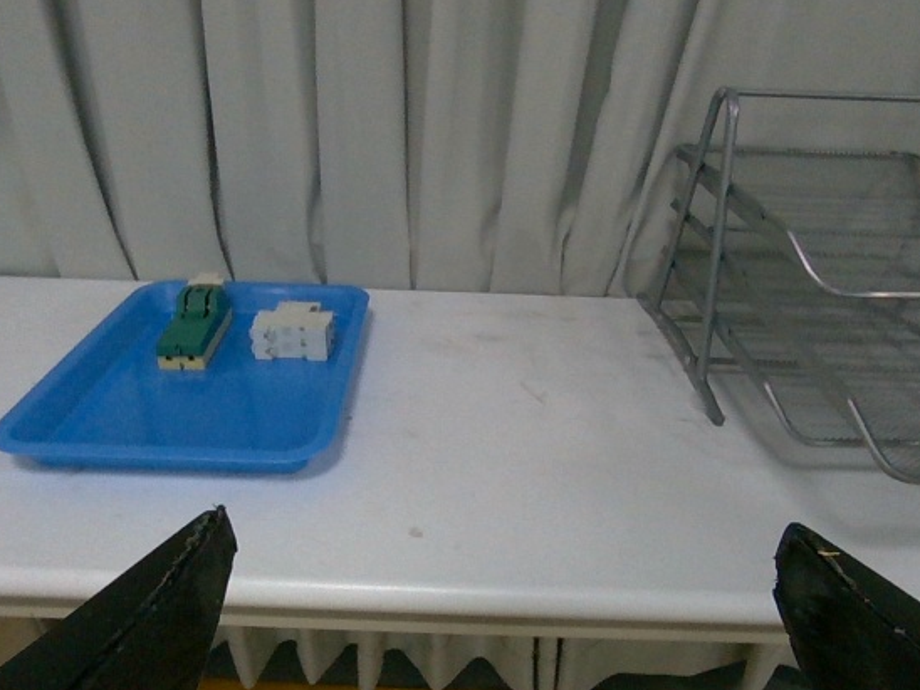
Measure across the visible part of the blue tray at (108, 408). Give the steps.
Physical size ≈ 26.3 cm
Edges: (51, 372), (349, 379)
Size in the image = sqrt((349 - 51)^2 + (379 - 372)^2) = 298 px
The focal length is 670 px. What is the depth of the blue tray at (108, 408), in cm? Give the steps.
Distance = focal length * physical size / size in the image = 670 * 26.3 / 298 = 59.1 cm
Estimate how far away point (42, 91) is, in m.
0.69
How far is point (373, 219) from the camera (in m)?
0.77
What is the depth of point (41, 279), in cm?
83.9
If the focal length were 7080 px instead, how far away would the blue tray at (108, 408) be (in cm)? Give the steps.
Distance = focal length * physical size / size in the image = 7080 * 26.3 / 298 = 624.8 cm
